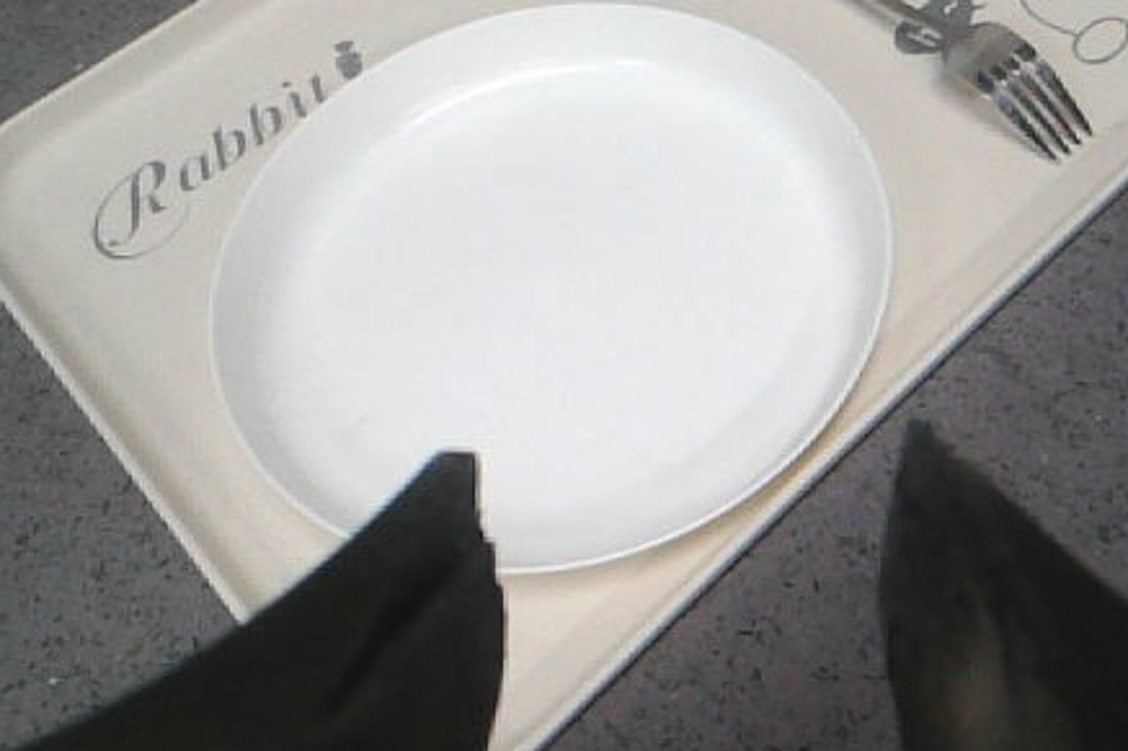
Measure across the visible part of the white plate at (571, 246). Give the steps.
True size ≈ 18.1 cm
Opposite edges: (244, 206), (863, 358)
Apparent size = √((863 - 244)² + (358 - 206)²) = 637 px
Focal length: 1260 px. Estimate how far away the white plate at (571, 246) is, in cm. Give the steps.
Distance from the camera = focal length × true size / apparent size = 1260 × 18.1 / 637 = 35.8 cm
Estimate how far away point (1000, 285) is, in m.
0.339
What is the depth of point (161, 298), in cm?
37.1
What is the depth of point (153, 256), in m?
0.380
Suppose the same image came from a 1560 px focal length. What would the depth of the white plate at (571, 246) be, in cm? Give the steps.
Distance from the camera = focal length × true size / apparent size = 1560 × 18.1 / 637 = 44.3 cm
